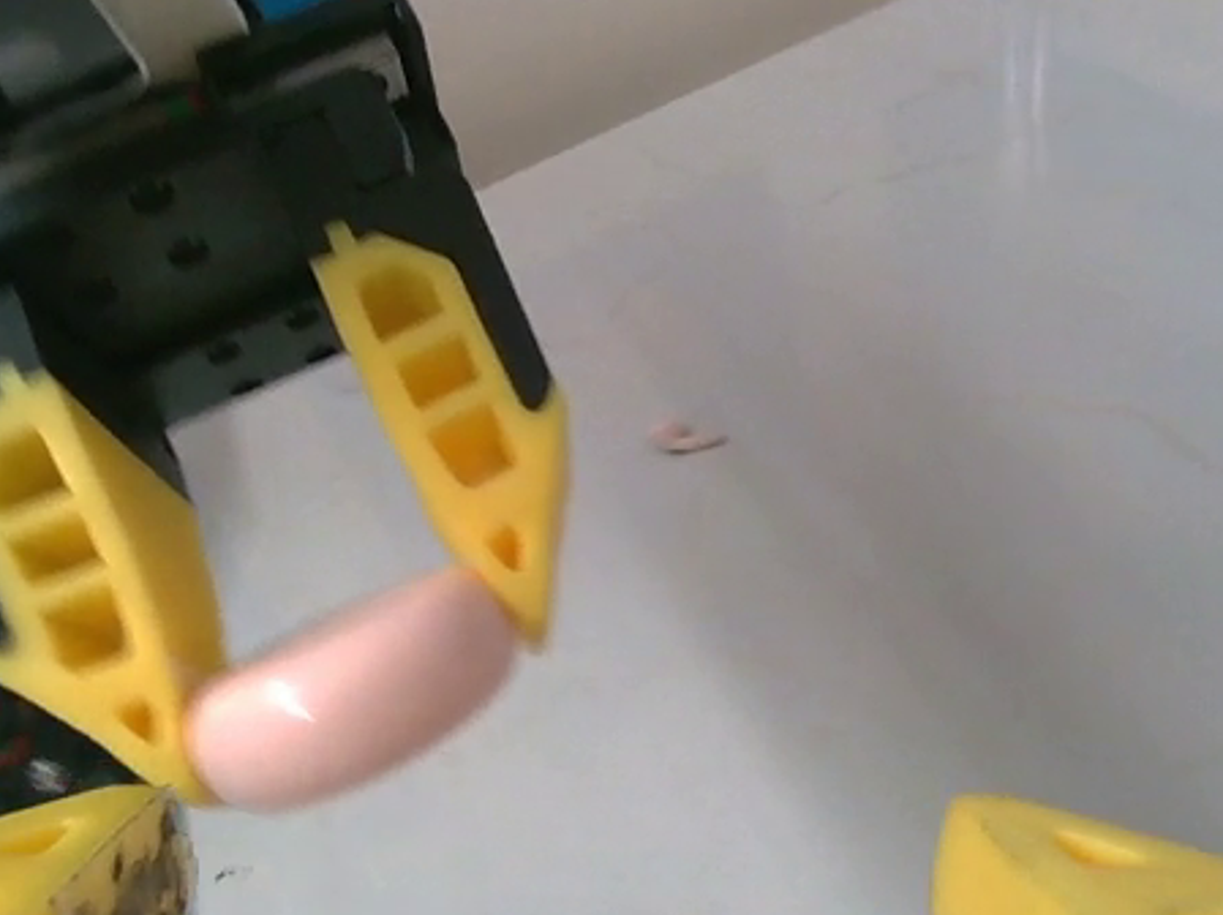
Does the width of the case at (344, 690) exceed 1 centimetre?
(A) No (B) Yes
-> (B)
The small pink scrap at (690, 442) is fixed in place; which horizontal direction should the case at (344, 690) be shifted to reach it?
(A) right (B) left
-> (A)
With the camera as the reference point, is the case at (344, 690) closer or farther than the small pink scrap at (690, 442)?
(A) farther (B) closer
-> (B)
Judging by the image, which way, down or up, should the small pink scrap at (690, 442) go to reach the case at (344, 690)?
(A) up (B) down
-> (B)
